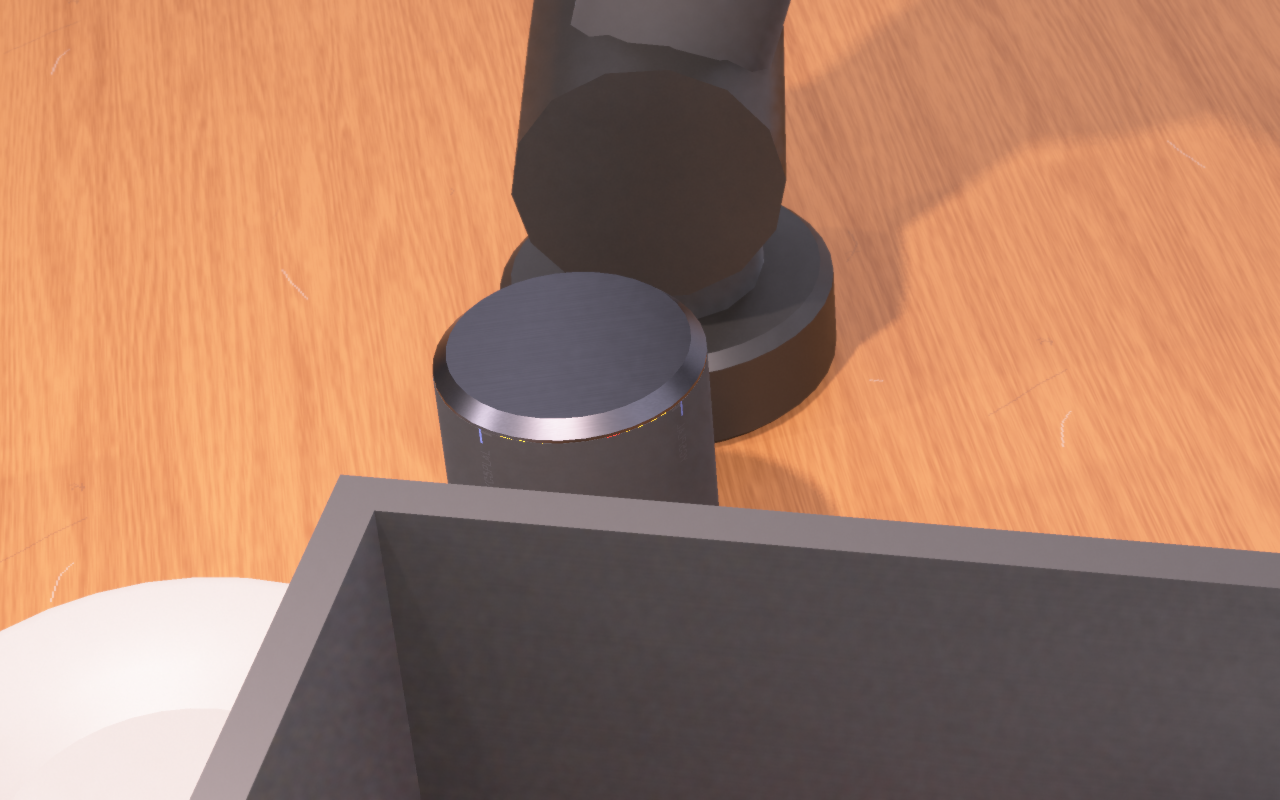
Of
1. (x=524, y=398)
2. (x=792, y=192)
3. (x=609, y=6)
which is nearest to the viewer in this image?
(x=524, y=398)

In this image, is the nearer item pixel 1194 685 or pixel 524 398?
pixel 1194 685

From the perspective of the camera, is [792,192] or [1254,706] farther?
[792,192]

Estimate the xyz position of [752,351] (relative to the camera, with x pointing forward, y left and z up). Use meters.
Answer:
(0.950, -0.034, 0.015)

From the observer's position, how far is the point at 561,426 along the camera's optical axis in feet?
2.63

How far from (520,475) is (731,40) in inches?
6.44

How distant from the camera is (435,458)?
0.97m

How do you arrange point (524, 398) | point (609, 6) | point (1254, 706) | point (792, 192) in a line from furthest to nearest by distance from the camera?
point (792, 192), point (609, 6), point (524, 398), point (1254, 706)

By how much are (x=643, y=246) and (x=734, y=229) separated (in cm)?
2.8

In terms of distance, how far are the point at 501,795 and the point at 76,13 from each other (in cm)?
64.3

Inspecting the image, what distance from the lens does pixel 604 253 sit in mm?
929

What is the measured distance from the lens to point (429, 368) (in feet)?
3.31

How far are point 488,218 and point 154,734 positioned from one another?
0.27 m

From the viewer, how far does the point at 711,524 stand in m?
0.59

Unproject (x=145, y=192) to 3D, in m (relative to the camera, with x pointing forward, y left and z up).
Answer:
(1.106, 0.177, 0.074)

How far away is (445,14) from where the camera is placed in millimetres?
1191

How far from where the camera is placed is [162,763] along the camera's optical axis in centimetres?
86.5

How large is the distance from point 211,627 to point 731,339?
7.21 inches

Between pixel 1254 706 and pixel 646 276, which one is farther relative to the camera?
pixel 646 276

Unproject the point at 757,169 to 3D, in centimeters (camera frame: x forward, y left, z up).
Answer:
(90.9, -3.4, 6.8)

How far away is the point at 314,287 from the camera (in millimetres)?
1051

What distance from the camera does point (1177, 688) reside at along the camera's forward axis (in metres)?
0.59

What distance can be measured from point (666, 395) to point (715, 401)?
14.3 cm
